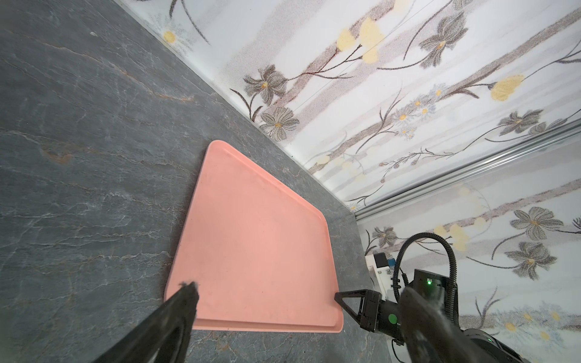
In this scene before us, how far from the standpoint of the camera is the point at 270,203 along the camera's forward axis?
0.429 m

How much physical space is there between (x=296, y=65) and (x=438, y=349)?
0.500 meters

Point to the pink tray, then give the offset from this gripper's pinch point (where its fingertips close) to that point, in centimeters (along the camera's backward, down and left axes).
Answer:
(251, 235), offset (-25.7, 4.0, 7.8)

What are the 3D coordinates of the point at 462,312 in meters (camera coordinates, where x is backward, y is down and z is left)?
(-0.624, 0.386, -0.508)

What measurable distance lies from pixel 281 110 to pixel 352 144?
259 mm

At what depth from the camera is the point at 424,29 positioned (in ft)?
1.430

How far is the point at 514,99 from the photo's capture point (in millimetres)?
580

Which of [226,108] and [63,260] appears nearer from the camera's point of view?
[63,260]

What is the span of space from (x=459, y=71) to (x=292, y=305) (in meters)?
0.645

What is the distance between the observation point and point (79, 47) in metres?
0.249

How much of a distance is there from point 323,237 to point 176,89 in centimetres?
46.1

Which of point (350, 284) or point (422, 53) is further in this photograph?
point (350, 284)

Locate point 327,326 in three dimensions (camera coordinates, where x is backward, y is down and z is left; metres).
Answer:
(-0.420, 0.285, -0.062)

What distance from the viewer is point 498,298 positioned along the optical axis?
0.592 m

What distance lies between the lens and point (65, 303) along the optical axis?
163 millimetres

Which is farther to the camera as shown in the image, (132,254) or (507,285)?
(507,285)

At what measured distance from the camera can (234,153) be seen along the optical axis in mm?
396

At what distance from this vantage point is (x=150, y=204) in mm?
242
